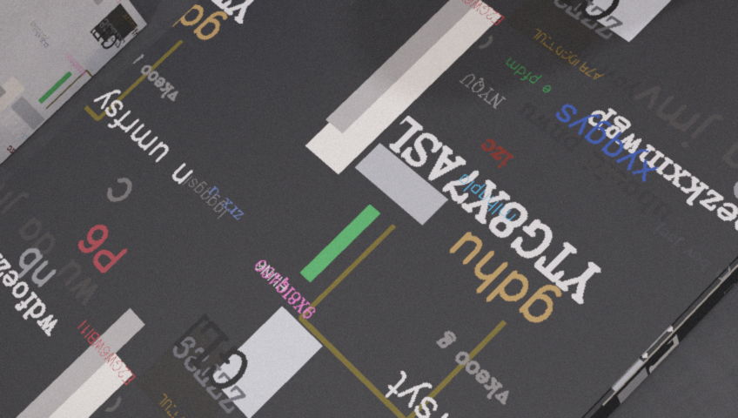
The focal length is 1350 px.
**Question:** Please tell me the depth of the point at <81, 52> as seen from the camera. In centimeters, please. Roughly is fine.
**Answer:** 38 cm.

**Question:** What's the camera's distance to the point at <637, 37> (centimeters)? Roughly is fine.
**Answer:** 33 cm.

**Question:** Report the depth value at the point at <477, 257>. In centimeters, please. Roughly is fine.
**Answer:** 32 cm.

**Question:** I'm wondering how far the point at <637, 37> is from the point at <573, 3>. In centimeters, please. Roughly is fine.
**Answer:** 2 cm.

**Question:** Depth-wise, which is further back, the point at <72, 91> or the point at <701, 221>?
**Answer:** The point at <72, 91>.

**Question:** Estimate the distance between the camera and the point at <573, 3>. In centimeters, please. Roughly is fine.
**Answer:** 34 cm.

